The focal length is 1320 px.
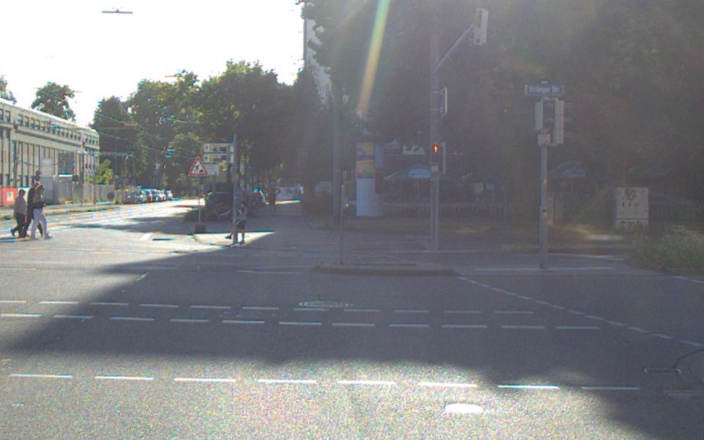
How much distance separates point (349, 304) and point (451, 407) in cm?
878

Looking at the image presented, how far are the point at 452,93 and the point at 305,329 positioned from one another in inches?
1171

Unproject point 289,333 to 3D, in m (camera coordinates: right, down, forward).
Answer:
(-0.71, 1.24, 15.11)

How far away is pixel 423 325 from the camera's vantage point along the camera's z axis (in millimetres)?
16360

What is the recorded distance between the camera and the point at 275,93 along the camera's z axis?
249 ft

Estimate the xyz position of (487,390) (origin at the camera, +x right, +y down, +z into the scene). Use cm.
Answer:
(113, 135, 1103)

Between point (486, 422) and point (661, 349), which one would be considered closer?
point (486, 422)

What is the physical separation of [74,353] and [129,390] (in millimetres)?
2423

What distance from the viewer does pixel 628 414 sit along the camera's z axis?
10012mm

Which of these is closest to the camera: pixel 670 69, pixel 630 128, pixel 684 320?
pixel 684 320

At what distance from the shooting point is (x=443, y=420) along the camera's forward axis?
9503mm

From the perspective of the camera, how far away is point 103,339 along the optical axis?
14175 mm

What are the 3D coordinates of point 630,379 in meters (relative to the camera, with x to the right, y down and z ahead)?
(2.50, 1.37, 11.93)

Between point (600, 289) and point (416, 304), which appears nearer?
point (416, 304)

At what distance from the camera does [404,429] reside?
9136mm

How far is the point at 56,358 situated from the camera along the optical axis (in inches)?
490

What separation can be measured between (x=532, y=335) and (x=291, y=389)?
17.6 ft

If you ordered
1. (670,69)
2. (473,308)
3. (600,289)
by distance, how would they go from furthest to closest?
(670,69) → (600,289) → (473,308)

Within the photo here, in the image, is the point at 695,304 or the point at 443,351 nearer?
the point at 443,351

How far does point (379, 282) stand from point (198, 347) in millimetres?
9218

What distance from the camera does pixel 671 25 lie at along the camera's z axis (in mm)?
41844

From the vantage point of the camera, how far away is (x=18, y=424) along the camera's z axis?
350 inches

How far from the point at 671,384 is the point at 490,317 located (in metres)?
5.80
